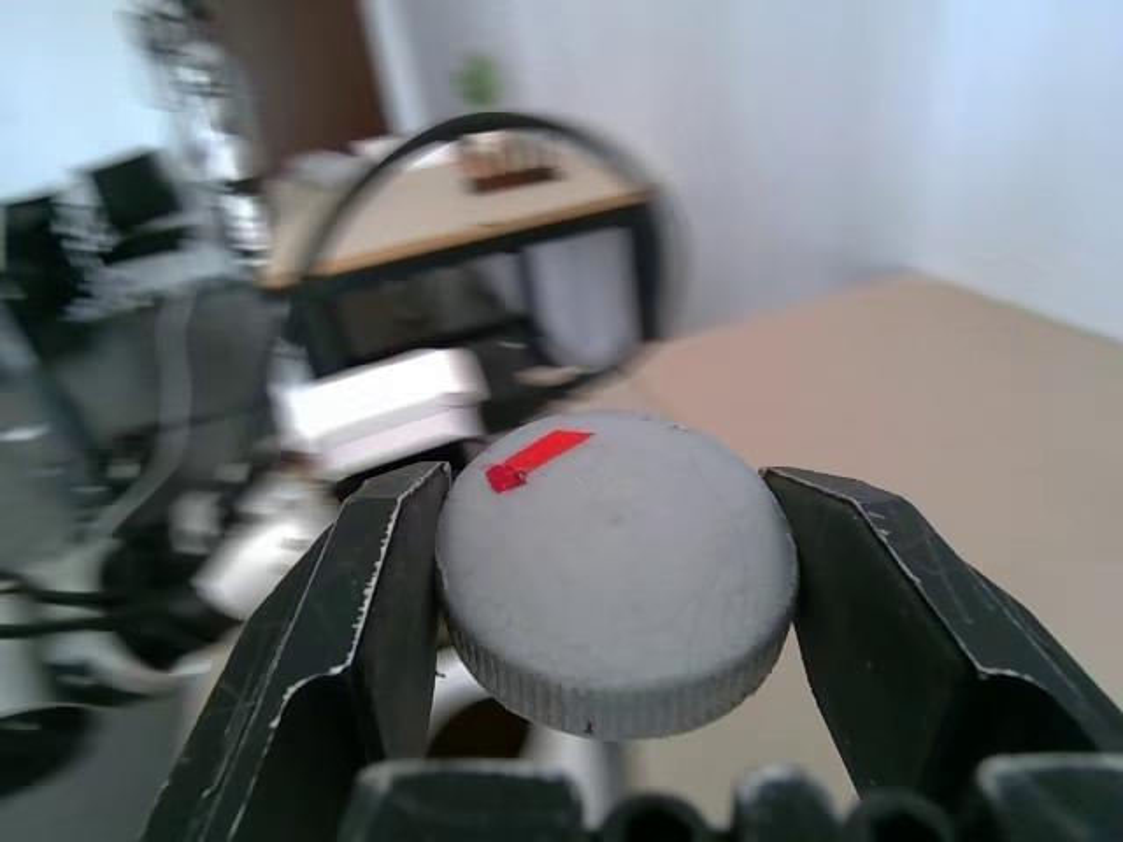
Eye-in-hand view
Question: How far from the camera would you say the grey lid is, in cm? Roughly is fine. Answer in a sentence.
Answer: Its depth is about 8 centimetres.

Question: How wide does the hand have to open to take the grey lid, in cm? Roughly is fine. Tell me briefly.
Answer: 4 centimetres or so.

